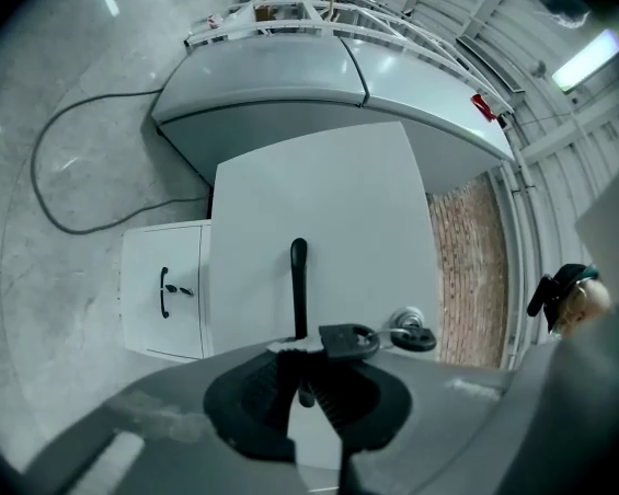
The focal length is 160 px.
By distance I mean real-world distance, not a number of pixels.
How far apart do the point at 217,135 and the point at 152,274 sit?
48.5 cm

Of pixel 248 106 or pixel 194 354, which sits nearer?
pixel 194 354

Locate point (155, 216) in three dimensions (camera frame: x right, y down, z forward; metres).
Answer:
(-0.514, -0.110, 0.419)

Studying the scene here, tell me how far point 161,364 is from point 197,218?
2.066 feet

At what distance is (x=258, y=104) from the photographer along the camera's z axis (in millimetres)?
374

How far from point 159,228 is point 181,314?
214 mm

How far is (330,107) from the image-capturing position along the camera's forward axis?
40.3cm

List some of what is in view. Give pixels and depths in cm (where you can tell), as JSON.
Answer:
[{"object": "cable", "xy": [37, 192]}, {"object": "key", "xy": [351, 340]}, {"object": "lock", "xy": [411, 323]}, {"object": "black handle", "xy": [297, 280]}, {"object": "small white cabinet", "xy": [161, 292], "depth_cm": 27.7}]

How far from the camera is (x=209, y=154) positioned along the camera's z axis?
1.796 feet

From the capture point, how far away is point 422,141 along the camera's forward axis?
50.9 centimetres

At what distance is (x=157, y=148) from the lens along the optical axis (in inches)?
15.10

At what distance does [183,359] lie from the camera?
0.267 meters

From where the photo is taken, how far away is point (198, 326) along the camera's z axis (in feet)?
0.934

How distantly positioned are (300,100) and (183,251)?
50.4 centimetres

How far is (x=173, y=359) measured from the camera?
26.3 cm

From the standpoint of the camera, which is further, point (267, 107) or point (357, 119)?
point (357, 119)

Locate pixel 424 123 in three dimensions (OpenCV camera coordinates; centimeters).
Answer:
(39.1, -41.7, 42.2)

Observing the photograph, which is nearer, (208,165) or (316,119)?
(316,119)
